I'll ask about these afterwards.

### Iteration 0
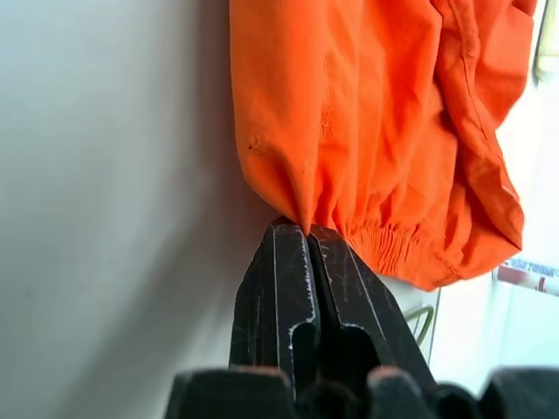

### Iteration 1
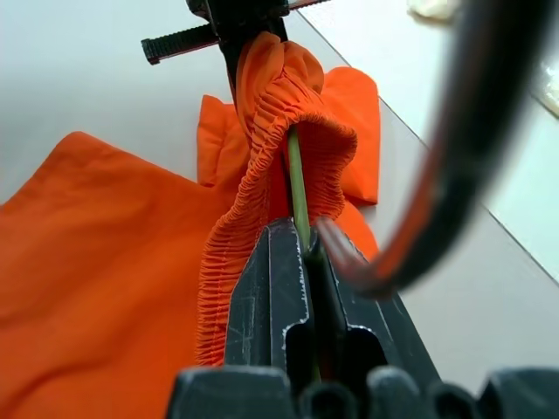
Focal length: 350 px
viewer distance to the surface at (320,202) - 0.136m
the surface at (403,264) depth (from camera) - 0.072m
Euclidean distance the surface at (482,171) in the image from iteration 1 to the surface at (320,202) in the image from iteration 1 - 0.075m
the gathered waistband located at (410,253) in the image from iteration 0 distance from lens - 0.168m
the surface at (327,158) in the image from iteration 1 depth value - 0.129m
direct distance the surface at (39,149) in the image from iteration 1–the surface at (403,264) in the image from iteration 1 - 0.309m
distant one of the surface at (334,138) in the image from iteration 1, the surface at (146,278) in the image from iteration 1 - the surface at (146,278) in the image from iteration 1
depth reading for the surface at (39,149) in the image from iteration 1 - 0.277m
